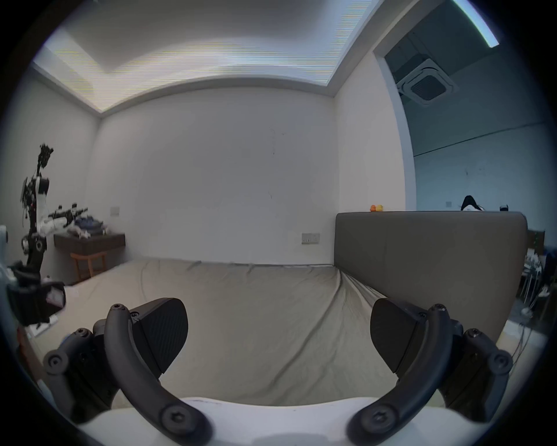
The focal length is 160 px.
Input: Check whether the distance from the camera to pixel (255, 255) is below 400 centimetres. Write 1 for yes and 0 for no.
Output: 1
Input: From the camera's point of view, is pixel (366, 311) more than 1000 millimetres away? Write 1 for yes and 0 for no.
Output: 0
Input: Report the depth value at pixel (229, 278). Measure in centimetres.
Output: 111.9 centimetres from the camera.
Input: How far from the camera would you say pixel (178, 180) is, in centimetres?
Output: I'd say 135.9 centimetres.
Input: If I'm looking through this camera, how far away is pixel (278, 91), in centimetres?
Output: 143.2 centimetres from the camera.
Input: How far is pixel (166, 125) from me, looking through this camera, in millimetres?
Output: 1292 millimetres from the camera.
